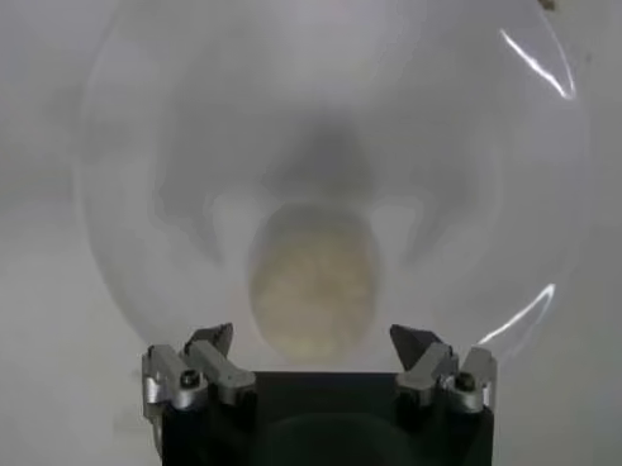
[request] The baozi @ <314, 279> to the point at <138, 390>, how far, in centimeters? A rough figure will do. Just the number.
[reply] 14
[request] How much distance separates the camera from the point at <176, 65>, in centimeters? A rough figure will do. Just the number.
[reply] 26
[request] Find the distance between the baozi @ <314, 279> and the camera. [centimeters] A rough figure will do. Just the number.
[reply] 28
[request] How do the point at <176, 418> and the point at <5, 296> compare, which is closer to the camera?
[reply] point at <176, 418>
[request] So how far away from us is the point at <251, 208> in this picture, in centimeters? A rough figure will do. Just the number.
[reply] 27
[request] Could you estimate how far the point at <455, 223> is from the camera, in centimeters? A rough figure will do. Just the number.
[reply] 29
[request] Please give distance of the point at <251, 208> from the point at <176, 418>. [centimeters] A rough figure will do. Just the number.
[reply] 16
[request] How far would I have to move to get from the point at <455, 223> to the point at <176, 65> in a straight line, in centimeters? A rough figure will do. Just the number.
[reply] 21
